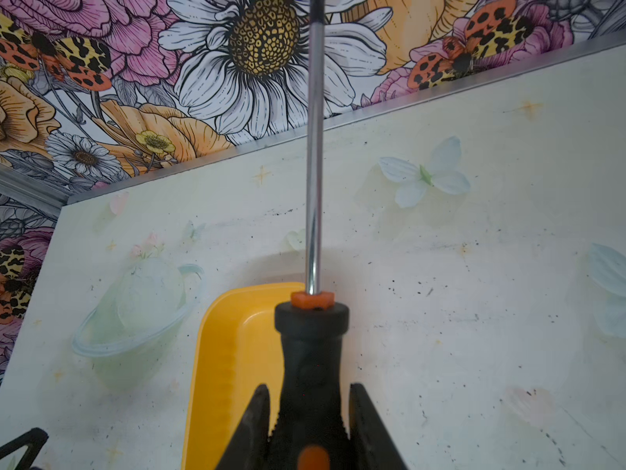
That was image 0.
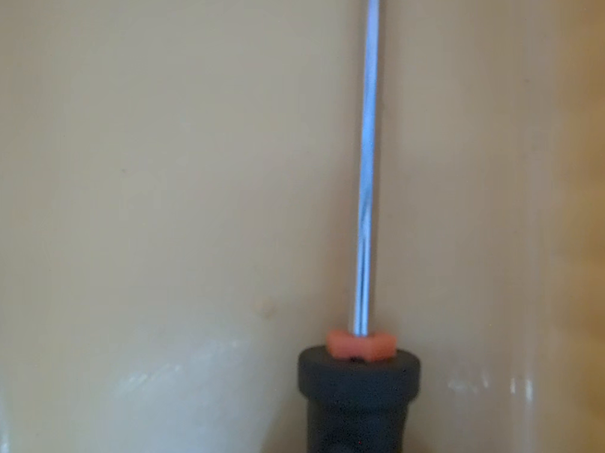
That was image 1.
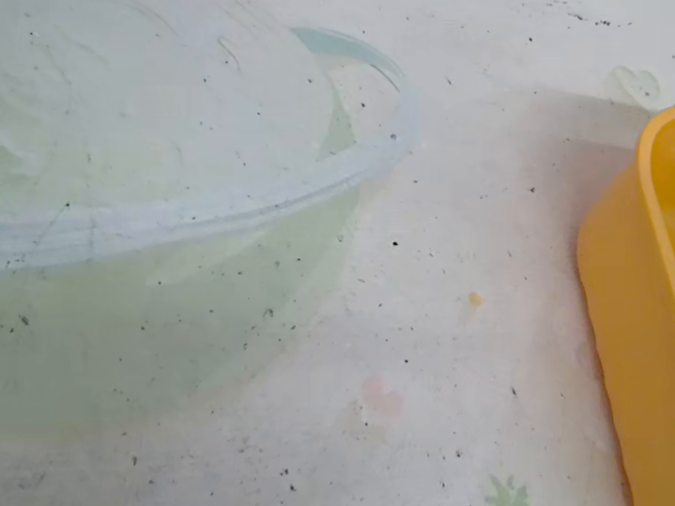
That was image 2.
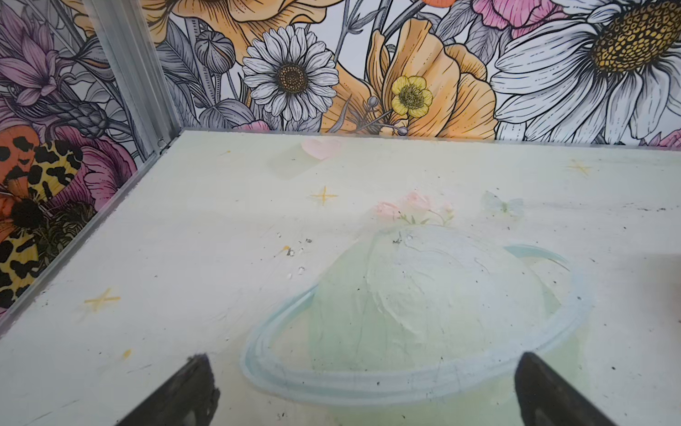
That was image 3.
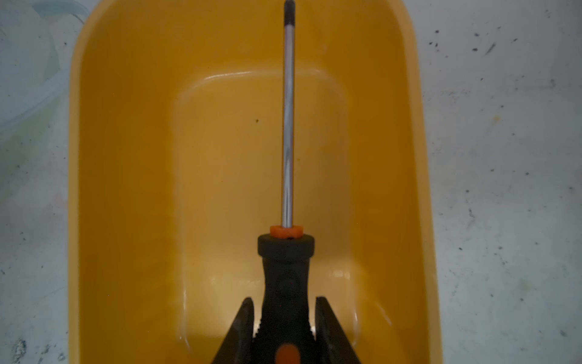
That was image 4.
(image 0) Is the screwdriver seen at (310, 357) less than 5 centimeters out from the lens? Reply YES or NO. NO
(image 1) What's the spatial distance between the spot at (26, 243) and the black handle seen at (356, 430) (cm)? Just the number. 8.5
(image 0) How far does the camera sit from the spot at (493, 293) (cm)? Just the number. 27.8
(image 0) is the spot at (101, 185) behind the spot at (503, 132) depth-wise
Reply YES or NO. YES
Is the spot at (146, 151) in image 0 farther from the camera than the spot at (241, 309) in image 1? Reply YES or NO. YES
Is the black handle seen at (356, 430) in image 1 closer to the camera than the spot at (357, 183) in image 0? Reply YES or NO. YES
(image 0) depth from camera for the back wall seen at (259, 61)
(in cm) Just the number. 38.0
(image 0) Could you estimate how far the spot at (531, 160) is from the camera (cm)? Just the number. 31.3
